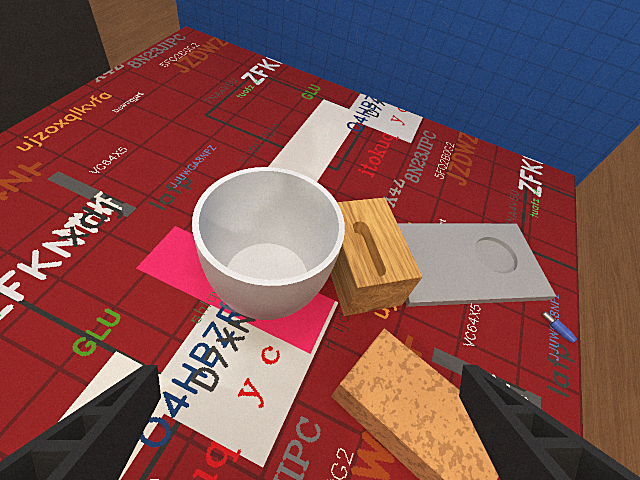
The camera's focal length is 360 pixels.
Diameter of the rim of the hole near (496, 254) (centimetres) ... 4 cm
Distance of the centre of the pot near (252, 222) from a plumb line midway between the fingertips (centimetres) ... 13 cm
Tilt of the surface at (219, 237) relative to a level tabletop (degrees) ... 79°
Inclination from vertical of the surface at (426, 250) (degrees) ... 90°
